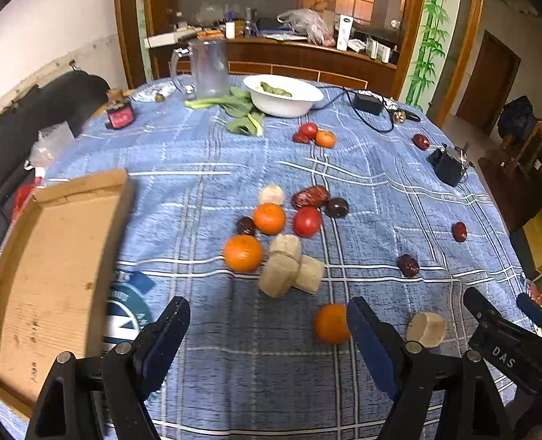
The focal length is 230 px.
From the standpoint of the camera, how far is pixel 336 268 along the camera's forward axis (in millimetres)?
223

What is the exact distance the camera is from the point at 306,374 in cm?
15.7

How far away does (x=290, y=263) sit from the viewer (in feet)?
0.631

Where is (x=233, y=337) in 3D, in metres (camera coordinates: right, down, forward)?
(-0.031, 0.097, 0.175)

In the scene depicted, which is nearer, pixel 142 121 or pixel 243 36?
pixel 142 121

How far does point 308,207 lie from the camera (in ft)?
0.788

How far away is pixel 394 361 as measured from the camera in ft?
0.193

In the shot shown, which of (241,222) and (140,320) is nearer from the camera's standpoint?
(140,320)

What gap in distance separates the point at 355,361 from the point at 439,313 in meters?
0.115

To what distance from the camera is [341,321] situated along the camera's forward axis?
164mm

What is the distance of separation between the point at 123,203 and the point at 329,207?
238mm

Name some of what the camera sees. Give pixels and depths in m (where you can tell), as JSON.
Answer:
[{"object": "cardboard tray", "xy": [53, 268]}, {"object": "bench", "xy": [231, 378], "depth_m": 0.152}]

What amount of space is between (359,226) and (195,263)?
0.611 feet

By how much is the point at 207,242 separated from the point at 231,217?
0.040m

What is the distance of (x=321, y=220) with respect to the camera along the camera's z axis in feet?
0.784

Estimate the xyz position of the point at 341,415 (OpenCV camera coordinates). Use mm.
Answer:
(58, 157, 132)

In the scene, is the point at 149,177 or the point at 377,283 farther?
the point at 149,177

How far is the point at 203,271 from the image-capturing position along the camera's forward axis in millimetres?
211
